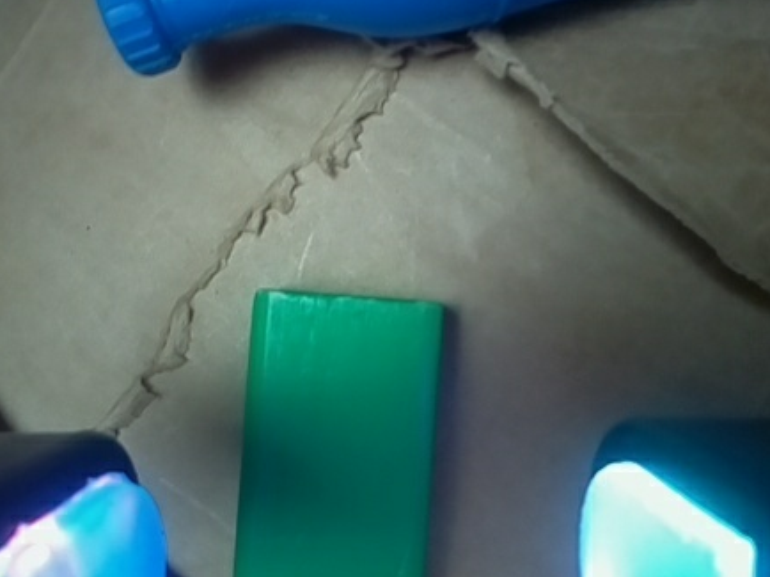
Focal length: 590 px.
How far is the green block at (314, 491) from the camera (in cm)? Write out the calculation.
Actual size: about 2.9 cm
Endpoints: (241, 486), (427, 500)
Size in the image = sqrt((427 - 241)^2 + (500 - 486)^2) = 187 px
Depth = focal length * actual size / size in the image = 590 * 2.9 / 187 = 9.1 cm
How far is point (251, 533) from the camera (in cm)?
8.9
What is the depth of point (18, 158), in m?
0.11
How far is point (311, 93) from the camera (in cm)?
10.8
